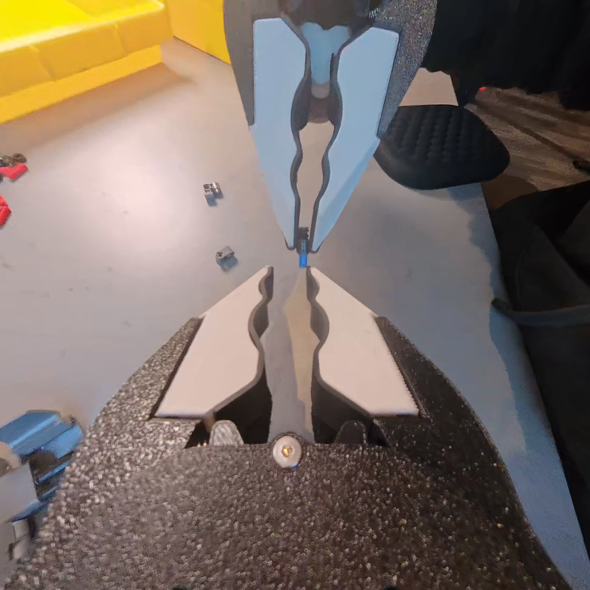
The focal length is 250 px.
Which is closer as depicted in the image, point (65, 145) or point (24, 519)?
point (24, 519)

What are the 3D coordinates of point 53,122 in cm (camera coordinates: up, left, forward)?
(16.4, 22.9, 23.5)

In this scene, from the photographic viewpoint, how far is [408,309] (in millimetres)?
214

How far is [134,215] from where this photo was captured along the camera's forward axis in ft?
0.683

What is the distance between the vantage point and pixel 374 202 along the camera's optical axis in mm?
262

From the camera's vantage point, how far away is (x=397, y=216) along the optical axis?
0.849ft

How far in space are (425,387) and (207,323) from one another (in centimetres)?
7.5

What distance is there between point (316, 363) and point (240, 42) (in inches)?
5.65

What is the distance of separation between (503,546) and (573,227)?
255 millimetres

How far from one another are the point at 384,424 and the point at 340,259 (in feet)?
0.578

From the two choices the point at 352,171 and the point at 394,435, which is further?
the point at 352,171

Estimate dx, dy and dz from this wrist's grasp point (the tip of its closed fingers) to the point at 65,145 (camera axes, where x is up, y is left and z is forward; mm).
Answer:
(123, 210, 74)

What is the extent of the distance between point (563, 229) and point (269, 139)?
10.40 inches

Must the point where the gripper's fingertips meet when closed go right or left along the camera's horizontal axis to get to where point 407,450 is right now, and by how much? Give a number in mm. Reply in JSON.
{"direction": "right", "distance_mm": 26}

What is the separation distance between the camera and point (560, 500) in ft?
0.556

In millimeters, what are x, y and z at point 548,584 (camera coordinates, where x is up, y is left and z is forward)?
(-46, -40, 40)

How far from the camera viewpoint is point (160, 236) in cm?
20.4

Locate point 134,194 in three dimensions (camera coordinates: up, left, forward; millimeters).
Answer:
(88, 141, 217)

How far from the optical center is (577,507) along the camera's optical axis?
0.558 feet

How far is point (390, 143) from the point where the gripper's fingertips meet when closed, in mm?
228

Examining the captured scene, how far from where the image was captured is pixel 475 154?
293 mm

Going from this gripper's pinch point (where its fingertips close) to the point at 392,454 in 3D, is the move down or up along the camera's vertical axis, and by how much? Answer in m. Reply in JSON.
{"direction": "down", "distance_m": 0.048}

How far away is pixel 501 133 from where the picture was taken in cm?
176.9

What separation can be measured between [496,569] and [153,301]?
0.657 ft

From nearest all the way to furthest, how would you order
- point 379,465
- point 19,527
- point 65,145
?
point 379,465, point 19,527, point 65,145

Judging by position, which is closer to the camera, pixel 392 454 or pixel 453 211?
pixel 392 454

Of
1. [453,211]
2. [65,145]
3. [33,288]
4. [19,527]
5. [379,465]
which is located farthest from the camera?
[453,211]
